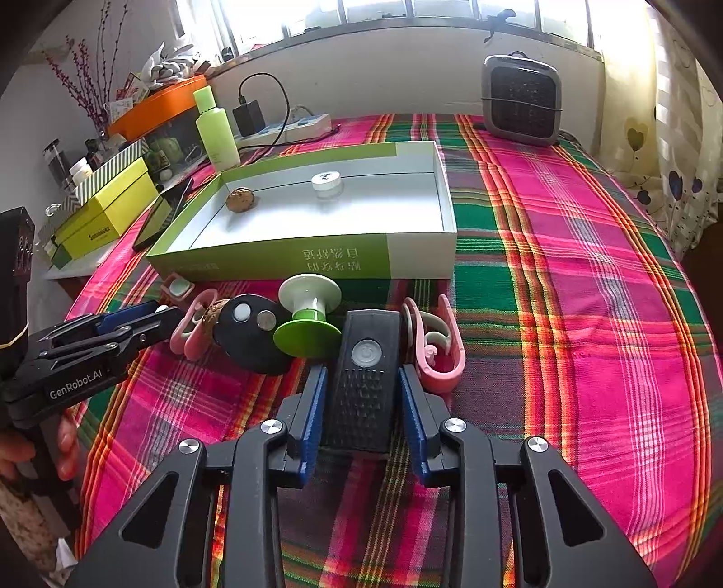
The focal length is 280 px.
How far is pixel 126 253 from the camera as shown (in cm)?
29.1

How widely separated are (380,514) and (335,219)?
203mm

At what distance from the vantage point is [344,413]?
4.00 inches

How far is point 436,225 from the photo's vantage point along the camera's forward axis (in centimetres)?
19.4

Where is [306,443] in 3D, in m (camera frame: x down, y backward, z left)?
(0.041, -0.073, 0.016)

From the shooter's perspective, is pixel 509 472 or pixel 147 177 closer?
pixel 509 472

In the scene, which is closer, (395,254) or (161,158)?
(395,254)

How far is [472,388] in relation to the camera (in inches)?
4.66

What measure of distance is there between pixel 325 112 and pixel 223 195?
0.405 metres

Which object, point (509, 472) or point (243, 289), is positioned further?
point (243, 289)

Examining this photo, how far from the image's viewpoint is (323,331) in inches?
4.85

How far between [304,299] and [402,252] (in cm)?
5.9

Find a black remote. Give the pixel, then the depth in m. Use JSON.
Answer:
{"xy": [363, 385], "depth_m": 0.108}

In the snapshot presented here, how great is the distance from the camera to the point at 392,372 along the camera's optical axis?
11.0 centimetres

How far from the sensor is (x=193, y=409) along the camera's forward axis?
0.132 meters

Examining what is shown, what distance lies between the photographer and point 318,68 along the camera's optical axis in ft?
1.463

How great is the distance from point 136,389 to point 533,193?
0.371 m

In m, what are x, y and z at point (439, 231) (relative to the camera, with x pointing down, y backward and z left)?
(-0.037, -0.136, -0.041)
